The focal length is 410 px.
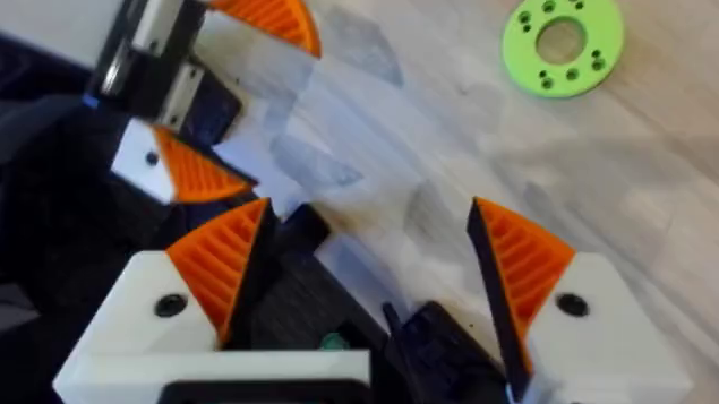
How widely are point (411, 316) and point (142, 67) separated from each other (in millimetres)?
328

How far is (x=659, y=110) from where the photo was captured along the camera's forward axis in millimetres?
326

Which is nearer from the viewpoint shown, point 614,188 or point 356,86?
point 614,188

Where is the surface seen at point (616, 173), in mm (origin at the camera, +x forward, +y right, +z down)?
(345, 216, -24)

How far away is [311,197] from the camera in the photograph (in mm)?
460

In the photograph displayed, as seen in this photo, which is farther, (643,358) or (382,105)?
(382,105)

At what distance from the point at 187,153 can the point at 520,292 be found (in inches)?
9.51

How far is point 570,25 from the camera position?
33.5 centimetres

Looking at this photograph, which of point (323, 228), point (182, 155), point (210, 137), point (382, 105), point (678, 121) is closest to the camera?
point (182, 155)

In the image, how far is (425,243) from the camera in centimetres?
41.8

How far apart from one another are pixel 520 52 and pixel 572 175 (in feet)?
0.378

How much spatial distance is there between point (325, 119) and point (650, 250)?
0.322m

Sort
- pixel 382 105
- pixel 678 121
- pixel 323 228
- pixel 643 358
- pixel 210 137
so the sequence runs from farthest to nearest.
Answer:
pixel 210 137 > pixel 323 228 > pixel 382 105 > pixel 678 121 > pixel 643 358

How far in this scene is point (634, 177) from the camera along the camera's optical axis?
0.340m

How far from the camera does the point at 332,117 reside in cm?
43.5

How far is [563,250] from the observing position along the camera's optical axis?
0.414ft

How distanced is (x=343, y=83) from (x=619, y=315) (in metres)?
0.366

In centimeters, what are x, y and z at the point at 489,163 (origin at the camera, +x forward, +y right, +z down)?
(38.2, 12.1, -3.6)

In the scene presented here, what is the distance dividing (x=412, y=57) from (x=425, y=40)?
19 mm

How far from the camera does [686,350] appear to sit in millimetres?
344

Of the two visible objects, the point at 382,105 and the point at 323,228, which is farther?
the point at 323,228

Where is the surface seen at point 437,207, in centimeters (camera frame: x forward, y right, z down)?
(40.7, 7.7, 0.6)

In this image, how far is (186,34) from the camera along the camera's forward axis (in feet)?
0.929
